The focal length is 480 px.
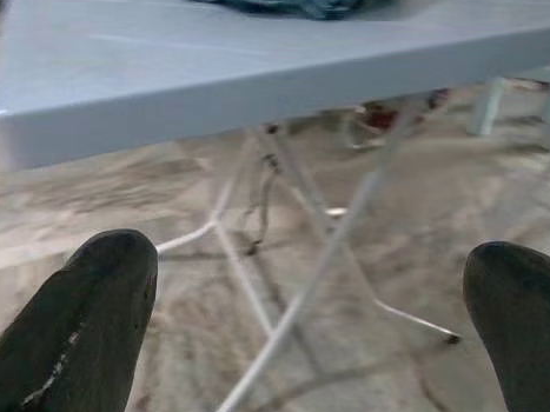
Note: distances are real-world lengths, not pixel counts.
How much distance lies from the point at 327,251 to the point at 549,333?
69.8 centimetres

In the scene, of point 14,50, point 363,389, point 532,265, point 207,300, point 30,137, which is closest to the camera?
point 532,265

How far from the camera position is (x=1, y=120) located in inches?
12.35

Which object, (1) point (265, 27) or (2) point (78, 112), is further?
(1) point (265, 27)

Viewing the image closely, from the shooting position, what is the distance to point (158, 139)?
34.6 centimetres

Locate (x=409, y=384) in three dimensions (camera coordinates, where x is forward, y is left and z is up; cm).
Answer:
(93.4, -27.0, -35.7)

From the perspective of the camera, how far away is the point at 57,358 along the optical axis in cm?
6.0

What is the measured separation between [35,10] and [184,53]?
0.23m

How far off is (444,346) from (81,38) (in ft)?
2.98

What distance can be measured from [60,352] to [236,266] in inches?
37.64

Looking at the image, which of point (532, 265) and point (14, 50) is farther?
point (14, 50)

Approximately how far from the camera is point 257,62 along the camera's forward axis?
14.38 inches

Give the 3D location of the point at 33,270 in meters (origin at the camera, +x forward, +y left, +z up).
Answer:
(1.181, 0.595, -0.159)

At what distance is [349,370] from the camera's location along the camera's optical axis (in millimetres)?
960

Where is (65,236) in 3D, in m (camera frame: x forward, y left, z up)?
(1.284, 0.559, -0.081)

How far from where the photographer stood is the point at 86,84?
0.34 meters

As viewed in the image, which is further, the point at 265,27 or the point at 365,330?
the point at 365,330

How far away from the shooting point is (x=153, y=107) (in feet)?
1.09

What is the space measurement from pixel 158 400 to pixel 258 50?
2.464 feet

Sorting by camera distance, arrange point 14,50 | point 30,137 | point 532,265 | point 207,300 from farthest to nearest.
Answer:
point 207,300 → point 14,50 → point 30,137 → point 532,265

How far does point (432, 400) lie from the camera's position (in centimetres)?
90.8

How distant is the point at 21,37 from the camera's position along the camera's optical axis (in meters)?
0.44

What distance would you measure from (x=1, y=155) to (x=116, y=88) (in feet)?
0.29
